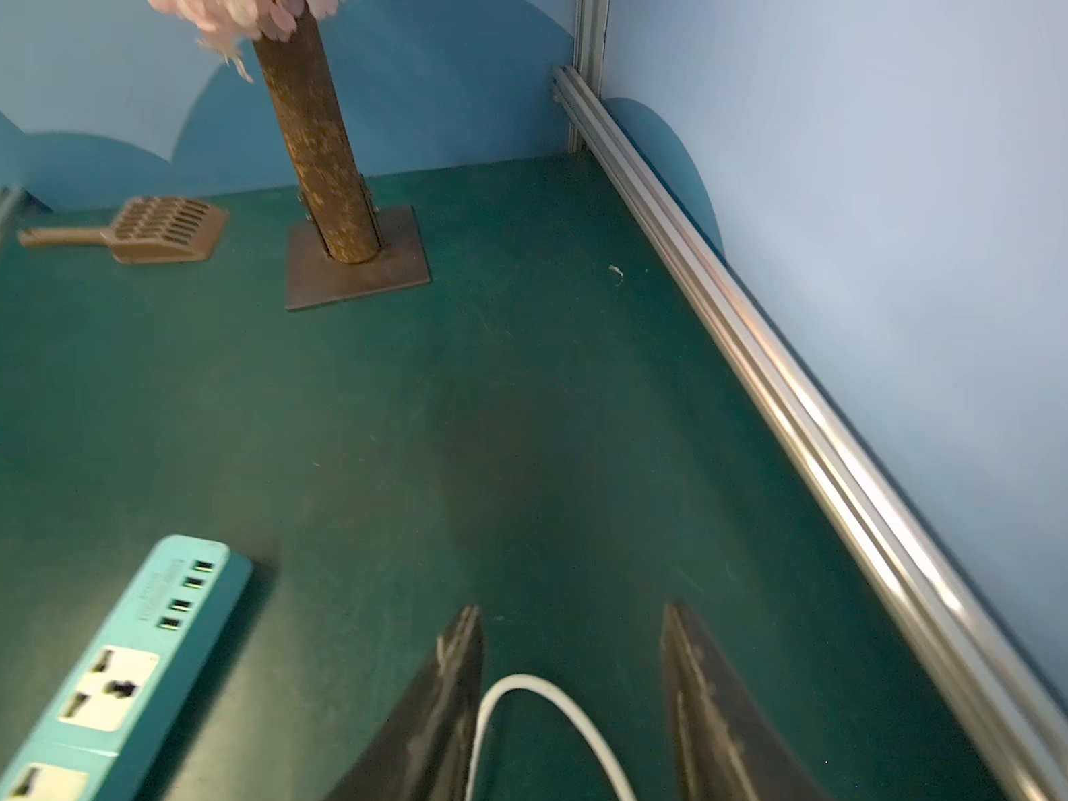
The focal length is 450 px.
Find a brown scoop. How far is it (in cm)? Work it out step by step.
Location: (155, 230)
Edges: (122, 207), (124, 264)
Apparent size = √((124 - 122)² + (264 - 207)²) = 57 px
Real size ≈ 6.8 cm
Distance from the camera = focal length × real size / apparent size = 450 × 6.8 / 57 = 53.7 cm
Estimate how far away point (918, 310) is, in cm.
29.4
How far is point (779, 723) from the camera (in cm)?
29.0
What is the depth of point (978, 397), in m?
0.27
